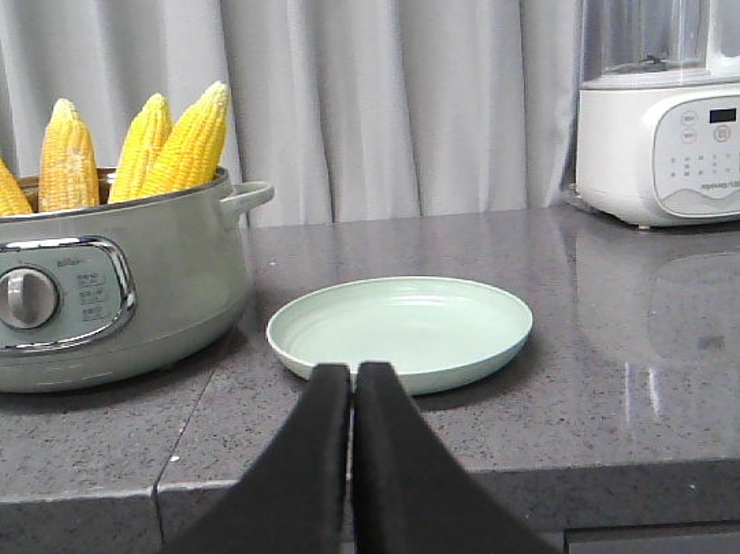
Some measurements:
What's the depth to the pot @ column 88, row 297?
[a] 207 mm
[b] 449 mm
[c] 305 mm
b
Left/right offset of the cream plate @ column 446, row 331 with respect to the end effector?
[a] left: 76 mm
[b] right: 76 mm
b
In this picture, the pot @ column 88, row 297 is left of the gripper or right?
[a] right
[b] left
b
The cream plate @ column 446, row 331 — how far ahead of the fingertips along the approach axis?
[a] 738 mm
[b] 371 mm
b
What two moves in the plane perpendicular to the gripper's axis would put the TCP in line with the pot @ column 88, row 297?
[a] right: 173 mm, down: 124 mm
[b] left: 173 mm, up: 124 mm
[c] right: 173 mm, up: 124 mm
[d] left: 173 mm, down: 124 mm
d
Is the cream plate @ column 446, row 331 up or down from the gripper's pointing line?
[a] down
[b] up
a
